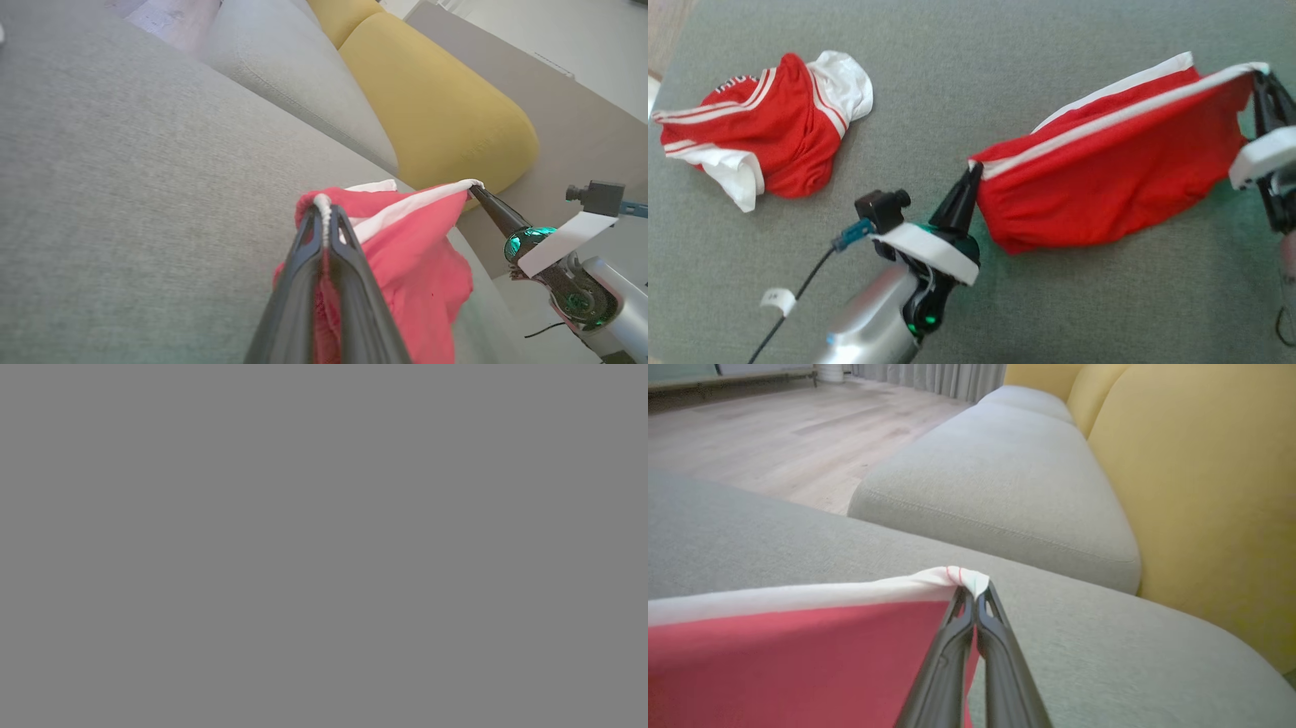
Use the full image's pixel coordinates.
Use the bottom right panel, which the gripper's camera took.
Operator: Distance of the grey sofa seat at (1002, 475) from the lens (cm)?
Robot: The camera is 50.1 cm from the grey sofa seat at (1002, 475).
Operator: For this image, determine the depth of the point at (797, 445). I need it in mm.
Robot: Estimated at 1295 mm.
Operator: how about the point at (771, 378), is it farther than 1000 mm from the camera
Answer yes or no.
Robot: yes
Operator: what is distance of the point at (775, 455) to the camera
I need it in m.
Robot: Maybe 1.180 m.
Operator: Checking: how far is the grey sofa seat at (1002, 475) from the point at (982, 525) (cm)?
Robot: I get 14.7 cm.
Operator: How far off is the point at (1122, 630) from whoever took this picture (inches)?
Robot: The point at (1122, 630) sits about 9.6 in away.
